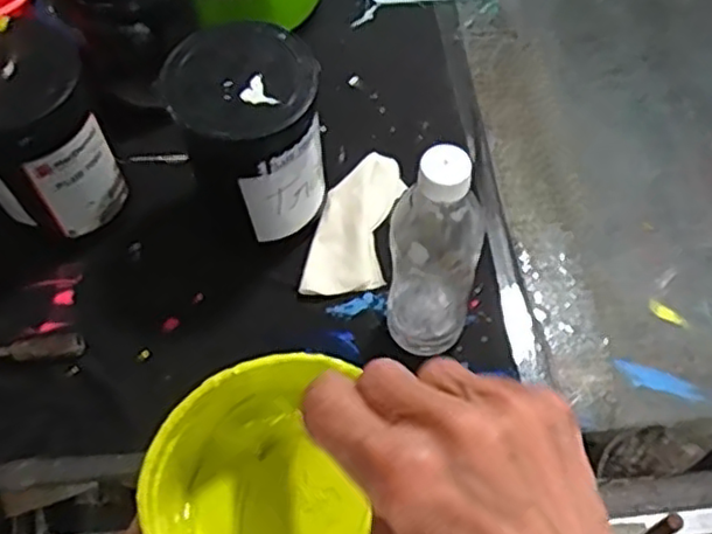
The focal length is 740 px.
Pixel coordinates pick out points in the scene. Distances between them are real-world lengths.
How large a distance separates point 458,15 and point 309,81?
29.3 cm

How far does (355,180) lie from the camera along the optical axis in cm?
63.0

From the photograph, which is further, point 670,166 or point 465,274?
point 670,166

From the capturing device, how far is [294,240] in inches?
24.28

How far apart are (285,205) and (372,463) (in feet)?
1.233

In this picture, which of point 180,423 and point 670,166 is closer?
point 180,423

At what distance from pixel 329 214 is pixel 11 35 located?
0.272 metres

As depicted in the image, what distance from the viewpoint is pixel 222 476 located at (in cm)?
37.7

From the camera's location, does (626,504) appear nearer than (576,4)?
Yes

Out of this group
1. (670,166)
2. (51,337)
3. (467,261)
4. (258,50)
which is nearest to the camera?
(467,261)

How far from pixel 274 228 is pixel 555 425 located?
0.388m

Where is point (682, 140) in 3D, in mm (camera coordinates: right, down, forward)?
(298, -115, 666)

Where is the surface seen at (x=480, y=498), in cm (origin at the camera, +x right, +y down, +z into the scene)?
(3.6, 6.7, 21.6)

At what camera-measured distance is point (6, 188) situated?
55.3 centimetres

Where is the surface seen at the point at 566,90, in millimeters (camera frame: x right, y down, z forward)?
(201, -168, 700)

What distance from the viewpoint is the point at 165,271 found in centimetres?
61.8

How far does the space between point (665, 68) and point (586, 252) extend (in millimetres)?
229

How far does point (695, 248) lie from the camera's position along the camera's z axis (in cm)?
61.3

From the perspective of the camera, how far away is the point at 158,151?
0.688 meters

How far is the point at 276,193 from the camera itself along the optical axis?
1.822 ft

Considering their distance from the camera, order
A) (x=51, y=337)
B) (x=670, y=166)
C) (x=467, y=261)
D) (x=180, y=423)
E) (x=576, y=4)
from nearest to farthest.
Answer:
(x=180, y=423), (x=467, y=261), (x=51, y=337), (x=670, y=166), (x=576, y=4)

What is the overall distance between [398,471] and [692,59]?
0.642 metres

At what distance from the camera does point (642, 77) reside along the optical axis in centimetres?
70.4
